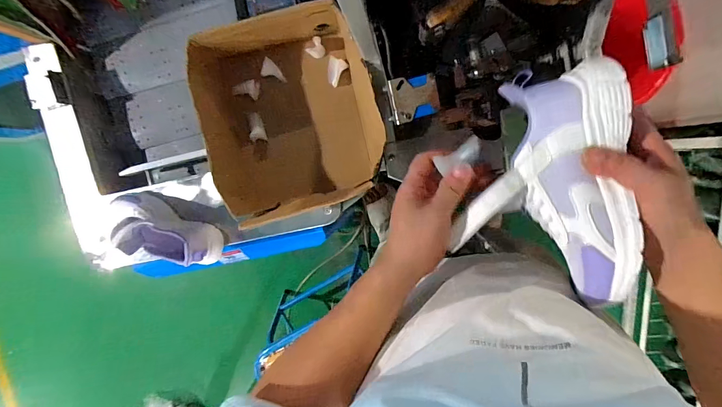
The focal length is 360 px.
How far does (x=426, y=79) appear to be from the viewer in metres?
0.466

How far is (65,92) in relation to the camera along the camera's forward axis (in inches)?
29.70

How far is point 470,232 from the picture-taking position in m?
0.387

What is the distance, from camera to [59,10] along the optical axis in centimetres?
69.3

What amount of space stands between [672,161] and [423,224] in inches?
9.32

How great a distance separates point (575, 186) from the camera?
1.167ft

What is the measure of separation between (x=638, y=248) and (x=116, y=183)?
38.14 inches

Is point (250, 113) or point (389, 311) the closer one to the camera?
point (389, 311)

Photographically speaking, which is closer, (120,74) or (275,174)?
(275,174)

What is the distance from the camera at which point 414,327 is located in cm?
38.6

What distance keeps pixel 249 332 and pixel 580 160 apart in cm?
191.0

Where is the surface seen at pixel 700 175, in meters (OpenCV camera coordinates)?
(0.954, -0.078, 1.019)

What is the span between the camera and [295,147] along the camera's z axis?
0.714m

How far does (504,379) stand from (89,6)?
37.17 inches

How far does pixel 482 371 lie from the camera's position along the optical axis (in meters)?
0.277

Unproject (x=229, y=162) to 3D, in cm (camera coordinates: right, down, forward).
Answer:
(-22.7, -7.0, 62.4)

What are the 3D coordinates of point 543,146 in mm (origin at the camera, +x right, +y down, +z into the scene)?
(183, -57, 363)

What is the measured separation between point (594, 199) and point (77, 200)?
99.0cm

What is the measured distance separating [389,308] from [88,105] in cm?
80.7

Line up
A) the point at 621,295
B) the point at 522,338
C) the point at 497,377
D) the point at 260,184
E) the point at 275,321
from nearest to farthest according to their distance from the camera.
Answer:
1. the point at 497,377
2. the point at 522,338
3. the point at 621,295
4. the point at 260,184
5. the point at 275,321

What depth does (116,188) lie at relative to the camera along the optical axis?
83.9 centimetres

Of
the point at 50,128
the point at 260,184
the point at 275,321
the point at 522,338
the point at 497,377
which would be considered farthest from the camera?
the point at 275,321

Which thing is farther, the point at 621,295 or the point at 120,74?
the point at 120,74
